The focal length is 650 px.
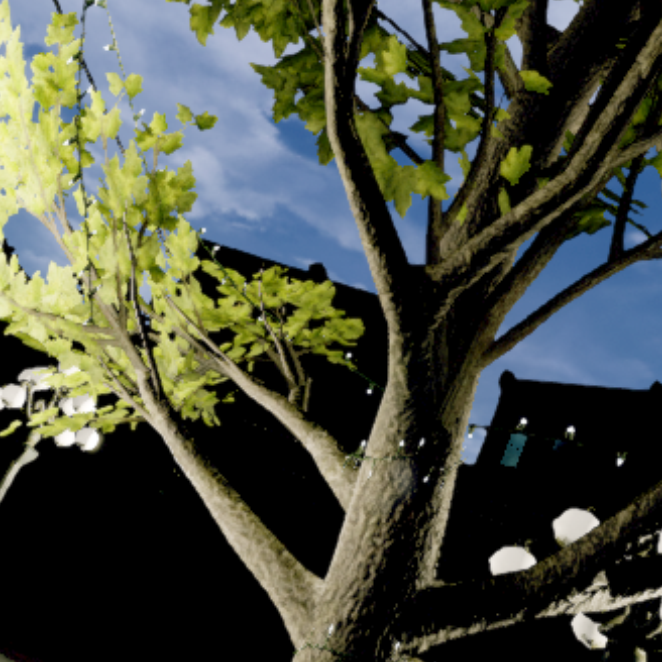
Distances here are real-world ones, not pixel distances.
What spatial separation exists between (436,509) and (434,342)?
50 cm

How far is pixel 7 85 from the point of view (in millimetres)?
2493

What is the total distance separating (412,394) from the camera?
1.92m

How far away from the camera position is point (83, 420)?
9.39 ft

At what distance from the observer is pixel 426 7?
6.11 feet

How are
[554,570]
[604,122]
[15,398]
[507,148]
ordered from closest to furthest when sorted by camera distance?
[604,122] → [554,570] → [507,148] → [15,398]

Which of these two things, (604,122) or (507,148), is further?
(507,148)

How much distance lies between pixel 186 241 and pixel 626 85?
2.07 metres

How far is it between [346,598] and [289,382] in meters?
1.33

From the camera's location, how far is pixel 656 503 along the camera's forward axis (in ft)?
5.02

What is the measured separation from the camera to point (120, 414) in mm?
2855

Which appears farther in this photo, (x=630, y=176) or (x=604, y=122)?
(x=630, y=176)

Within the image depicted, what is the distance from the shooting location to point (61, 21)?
2679mm

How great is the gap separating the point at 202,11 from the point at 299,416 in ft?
4.89

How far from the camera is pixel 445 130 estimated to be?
1.91 metres

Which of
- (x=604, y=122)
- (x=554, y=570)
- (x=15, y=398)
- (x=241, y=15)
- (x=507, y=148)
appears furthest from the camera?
(x=15, y=398)

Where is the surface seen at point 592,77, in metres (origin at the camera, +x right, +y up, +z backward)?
(0.93, 0.91, -2.74)

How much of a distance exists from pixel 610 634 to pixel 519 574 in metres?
2.18

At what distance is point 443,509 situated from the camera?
2.00m

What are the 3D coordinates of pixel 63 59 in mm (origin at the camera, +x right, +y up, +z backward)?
(-1097, 1084, -2638)

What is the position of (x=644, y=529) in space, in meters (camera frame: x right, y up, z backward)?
(0.70, -0.46, -1.55)

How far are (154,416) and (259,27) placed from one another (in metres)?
1.25

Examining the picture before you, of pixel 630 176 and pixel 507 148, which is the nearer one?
pixel 630 176
